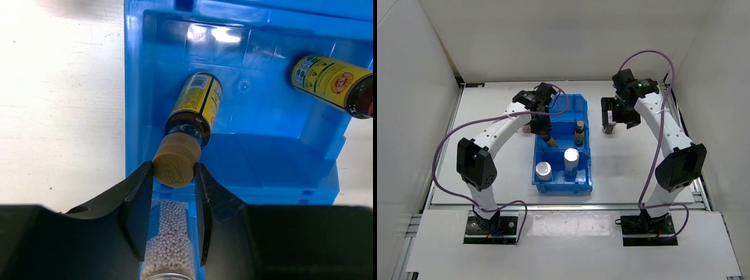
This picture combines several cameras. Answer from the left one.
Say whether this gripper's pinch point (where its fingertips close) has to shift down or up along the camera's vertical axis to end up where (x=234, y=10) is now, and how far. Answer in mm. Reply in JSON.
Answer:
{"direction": "up", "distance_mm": 99}

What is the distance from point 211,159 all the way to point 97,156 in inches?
6.45

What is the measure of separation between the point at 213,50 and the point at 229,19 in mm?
113

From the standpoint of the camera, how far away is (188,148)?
5.79 inches

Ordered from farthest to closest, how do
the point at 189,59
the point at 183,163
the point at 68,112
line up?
the point at 68,112 → the point at 189,59 → the point at 183,163

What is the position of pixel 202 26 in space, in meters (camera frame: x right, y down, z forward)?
(0.022, -0.123, 0.243)

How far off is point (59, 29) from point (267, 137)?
0.28 metres

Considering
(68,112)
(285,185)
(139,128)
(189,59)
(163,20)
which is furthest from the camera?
(68,112)

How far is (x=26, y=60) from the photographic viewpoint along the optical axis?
9.89 inches

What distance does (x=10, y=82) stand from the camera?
26.1cm

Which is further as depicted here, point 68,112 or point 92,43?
point 68,112

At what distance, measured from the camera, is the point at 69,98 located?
0.27m

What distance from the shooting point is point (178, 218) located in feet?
0.93

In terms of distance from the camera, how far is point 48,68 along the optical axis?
0.26m

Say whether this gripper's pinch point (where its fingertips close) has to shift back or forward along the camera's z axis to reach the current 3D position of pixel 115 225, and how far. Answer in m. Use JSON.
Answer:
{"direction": "back", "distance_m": 0.082}

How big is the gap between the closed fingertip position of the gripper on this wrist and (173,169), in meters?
0.003

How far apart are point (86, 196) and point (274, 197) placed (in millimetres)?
268

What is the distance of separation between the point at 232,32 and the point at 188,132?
146 millimetres

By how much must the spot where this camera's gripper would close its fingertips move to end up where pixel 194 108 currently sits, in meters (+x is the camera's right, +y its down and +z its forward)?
(0.016, -0.045, 0.040)

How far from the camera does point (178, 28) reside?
0.24 m

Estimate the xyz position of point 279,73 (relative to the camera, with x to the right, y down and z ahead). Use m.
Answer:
(0.116, -0.082, 0.271)

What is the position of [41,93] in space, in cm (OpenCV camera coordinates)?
(-16.7, -5.8, 26.9)

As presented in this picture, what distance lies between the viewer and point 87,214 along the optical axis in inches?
2.59

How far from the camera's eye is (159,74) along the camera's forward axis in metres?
0.26

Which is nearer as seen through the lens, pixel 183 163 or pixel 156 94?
pixel 183 163

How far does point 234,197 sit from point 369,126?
335mm

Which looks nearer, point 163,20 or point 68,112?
point 163,20
